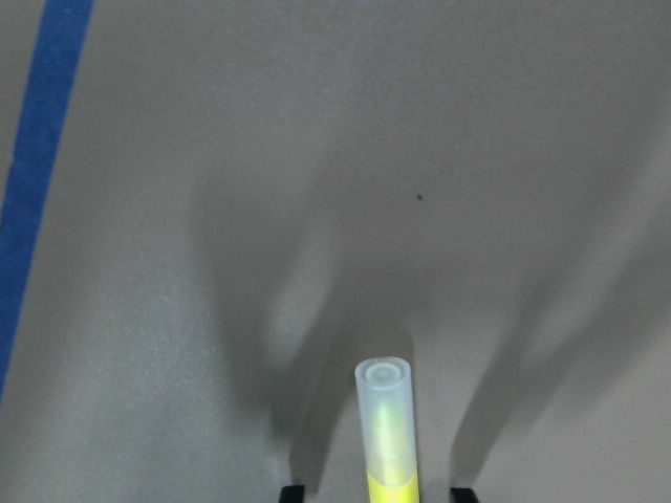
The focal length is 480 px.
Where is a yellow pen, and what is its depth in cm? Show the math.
Position in the image: (388, 434)
Edge pixels: (362, 432), (414, 428)
Apparent span = √((414 − 362)² + (432 − 428)²) = 52 px
Real span ≈ 1.5 cm
Depth = focal length × real span ÷ apparent span = 480 × 1.5 ÷ 52 = 13.8 cm
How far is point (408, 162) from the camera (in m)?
0.122
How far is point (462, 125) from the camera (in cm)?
11.9
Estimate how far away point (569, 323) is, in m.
0.139
